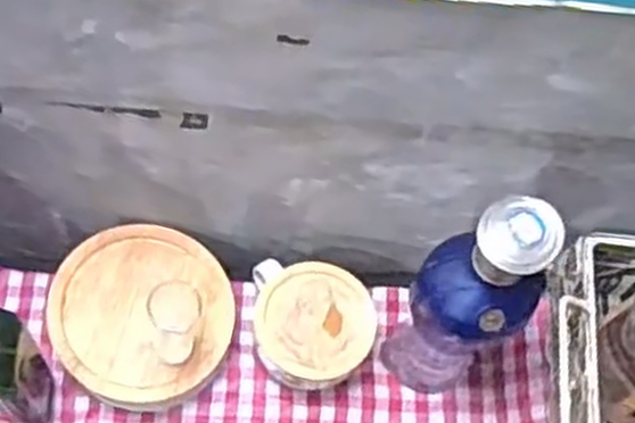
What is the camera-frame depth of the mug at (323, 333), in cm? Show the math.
Opposite edges: (314, 260), (314, 390)
True size parallel to the image plane ≈ 10.9 cm
Size in pixels = 390 − 260 = 130 px
Focal length ≈ 900 px
Depth = focal length × true size / size in pixels = 900 × 10.9 / 130 = 75.5 cm
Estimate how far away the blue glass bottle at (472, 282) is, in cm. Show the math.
Opposite edges: (384, 365), (561, 216)
True size parallel to the image plane ≈ 17.2 cm
Size in pixels = √((561 − 384)² + (365 − 216)²) = 231 px
Depth = focal length × true size / size in pixels = 900 × 17.2 / 231 = 67.0 cm
